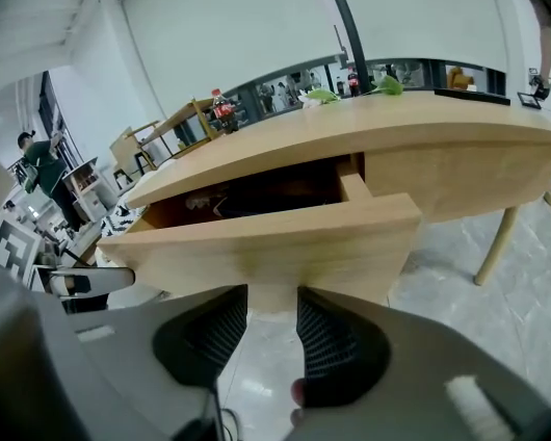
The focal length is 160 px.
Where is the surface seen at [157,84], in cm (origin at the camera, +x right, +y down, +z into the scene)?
(-115.6, -129.5, 98.0)

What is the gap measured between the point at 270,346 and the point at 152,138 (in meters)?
1.463

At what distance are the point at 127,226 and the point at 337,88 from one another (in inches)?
73.56

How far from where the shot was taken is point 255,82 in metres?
0.995

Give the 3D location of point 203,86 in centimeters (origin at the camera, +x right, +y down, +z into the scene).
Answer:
(-61.8, -112.9, 100.2)

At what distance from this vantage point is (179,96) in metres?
1.068

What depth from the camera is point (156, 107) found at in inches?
43.57

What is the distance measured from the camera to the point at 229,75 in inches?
36.45

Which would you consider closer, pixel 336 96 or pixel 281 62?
pixel 336 96

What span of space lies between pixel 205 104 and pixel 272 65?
0.603 m

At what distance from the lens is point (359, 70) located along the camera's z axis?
47.3 cm

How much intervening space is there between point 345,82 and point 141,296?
2.044 m

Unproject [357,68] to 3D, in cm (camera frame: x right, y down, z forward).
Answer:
(37.2, -66.4, 47.1)

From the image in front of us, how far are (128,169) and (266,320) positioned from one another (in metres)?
1.829

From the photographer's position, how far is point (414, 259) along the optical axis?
0.400 metres

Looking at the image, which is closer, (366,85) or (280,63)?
(366,85)

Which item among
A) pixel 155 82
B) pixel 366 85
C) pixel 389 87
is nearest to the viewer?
pixel 389 87

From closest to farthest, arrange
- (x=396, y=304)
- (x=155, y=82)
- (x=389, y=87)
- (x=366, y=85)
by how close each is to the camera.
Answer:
(x=389, y=87)
(x=396, y=304)
(x=366, y=85)
(x=155, y=82)

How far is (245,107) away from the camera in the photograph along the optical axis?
113.5 cm

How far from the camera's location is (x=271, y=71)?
879 millimetres

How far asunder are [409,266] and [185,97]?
188.7 centimetres

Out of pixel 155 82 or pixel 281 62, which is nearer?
pixel 281 62

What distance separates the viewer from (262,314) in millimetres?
438
